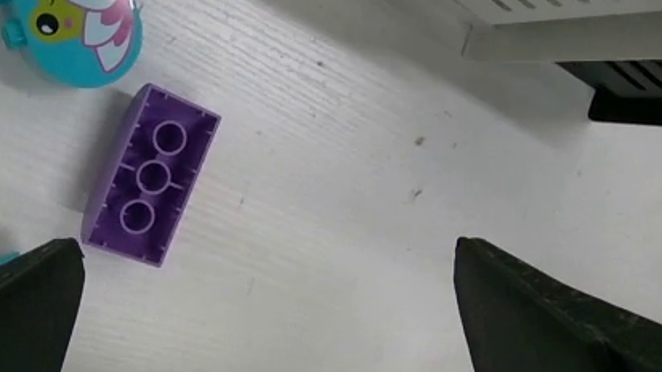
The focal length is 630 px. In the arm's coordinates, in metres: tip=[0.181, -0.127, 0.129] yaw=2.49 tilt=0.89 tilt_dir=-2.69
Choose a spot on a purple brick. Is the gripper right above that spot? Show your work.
Purple brick: pixel (143, 190)
Spot straight below the gripper: (142, 199)
Gap right in the picture ≈ 0.000 m
Gap up in the picture ≈ 0.004 m
Picture right, in the arm's axes = (cos(yaw), sin(yaw)) = (cos(2.49), sin(2.49)) = (-0.795, 0.606)
Picture up, in the arm's axes = (-sin(yaw), cos(yaw)) = (-0.606, -0.795)
Move = gap right × picture right + gap up × picture up = 0.000 × (-0.795, 0.606) + 0.004 × (-0.606, -0.795) = (-0.002, -0.003) m
Target = tip + move = (0.181, -0.127) + (-0.002, -0.003) = (0.179, -0.130) m
Distance to move = √((-0.002)² + (-0.003)²) = 0.004 m
Lined up (within 0.02 m)? 0.004 < 0.02, so yes
